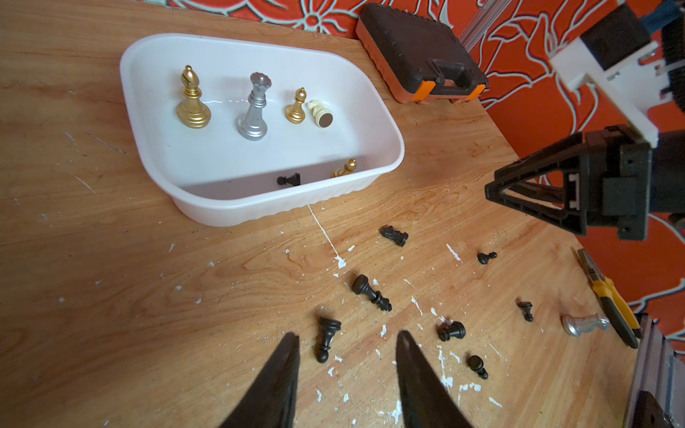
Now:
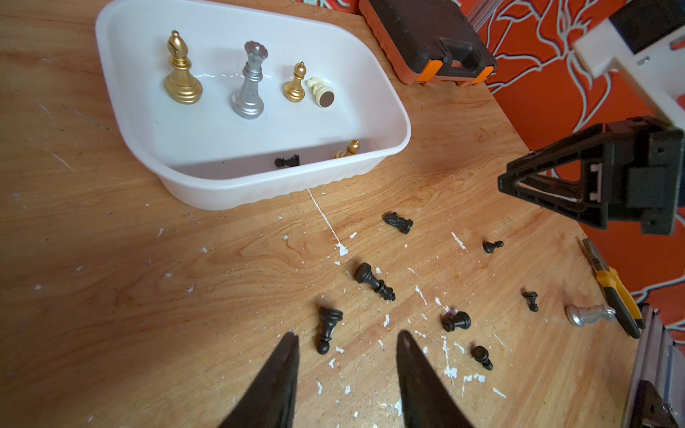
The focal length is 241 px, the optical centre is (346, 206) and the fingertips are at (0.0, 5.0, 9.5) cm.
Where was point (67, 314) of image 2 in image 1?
[87, 324]
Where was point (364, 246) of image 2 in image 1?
[361, 259]
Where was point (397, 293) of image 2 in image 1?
[393, 304]
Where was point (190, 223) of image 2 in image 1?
[199, 239]
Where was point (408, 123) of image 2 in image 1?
[402, 142]
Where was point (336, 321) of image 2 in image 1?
[335, 331]
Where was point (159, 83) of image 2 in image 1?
[172, 111]
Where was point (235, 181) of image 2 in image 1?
[240, 201]
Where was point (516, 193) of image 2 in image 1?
[502, 201]
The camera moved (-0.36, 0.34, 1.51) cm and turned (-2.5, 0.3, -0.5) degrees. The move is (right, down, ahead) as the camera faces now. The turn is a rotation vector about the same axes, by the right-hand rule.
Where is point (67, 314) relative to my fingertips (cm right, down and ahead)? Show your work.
In image 1: (87, 324)
Lens distortion: small
Corrected for the turn = (87, 324) rotated by (2.5, -0.3, 0.5) degrees = (89, 310)
Shift in x = 89 - 67 = 22 px
Pixels from centre = 89 - 346 = -257 px
Depth = (focal length · move right - pixels from centre · move ahead) / shift = (241 · (-0.36) - (-257) · 1.51) / 22 = (-86.76 - (-388.07)) / 22 = 301.31 / 22 = 13.7 cm
Right of the camera ≈ -15.9 cm
Down from the camera ≈ 5.7 cm
Offset = (right, down, depth) - fingertips = (-15.9, 5.7, 13.7) - (0.0, 5.0, 9.5) = (-15.9, 0.7, 4.2) cm
Is that point where the fingertips would close? no
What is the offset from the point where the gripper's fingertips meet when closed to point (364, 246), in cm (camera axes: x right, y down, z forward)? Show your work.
In image 1: (361, 259)
Lens distortion: small
Corrected for the turn = (361, 259) rotated by (2.5, -0.3, 0.5) degrees = (359, 248)
Shift in x = 359 - 364 = -5 px, too small to triangulate
Depth by eye ≈ 25.2 cm
Right of the camera ≈ 1.9 cm
Down from the camera ≈ 3.9 cm
Offset = (right, down, depth) - fingertips = (1.9, 3.9, 25.2) - (0.0, 5.0, 9.5) = (1.9, -1.1, 15.7) cm
Is that point where the fingertips would close? no
